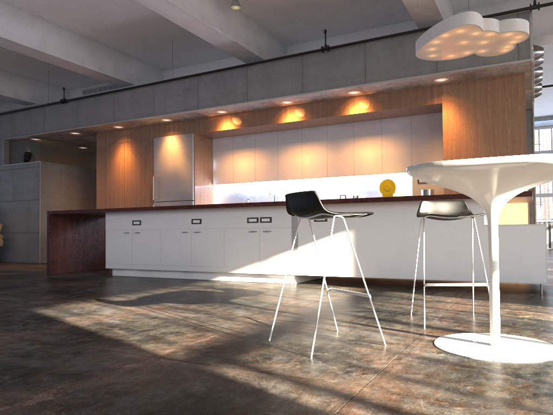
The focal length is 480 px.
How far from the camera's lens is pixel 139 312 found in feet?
12.1

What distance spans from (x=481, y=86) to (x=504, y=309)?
13.2 ft

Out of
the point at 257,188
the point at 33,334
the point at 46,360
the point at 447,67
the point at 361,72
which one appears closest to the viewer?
the point at 46,360

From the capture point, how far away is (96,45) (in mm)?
8430

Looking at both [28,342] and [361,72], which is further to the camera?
[361,72]

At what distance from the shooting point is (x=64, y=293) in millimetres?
4905

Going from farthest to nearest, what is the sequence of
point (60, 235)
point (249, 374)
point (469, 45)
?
point (60, 235) > point (469, 45) > point (249, 374)

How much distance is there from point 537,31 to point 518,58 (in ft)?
4.17

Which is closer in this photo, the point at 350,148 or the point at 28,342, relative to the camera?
the point at 28,342

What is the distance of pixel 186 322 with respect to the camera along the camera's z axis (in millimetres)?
3284

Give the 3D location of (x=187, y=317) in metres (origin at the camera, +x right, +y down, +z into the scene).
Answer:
(-0.79, 0.72, 3.47)

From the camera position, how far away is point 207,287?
5.30 m

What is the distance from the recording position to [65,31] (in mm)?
7871

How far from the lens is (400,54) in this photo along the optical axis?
6.67 meters

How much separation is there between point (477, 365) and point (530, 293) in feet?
9.05

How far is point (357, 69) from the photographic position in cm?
695

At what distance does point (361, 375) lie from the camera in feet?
6.71

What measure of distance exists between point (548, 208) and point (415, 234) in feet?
37.7

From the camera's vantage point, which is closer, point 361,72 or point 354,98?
point 361,72

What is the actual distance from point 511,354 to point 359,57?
18.0 ft

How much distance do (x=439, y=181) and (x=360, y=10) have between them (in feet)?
18.7

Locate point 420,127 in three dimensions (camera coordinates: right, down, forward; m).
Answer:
(1.96, -1.42, 7.56)

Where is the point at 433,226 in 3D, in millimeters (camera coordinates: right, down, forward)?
(1387, 83, 4839)
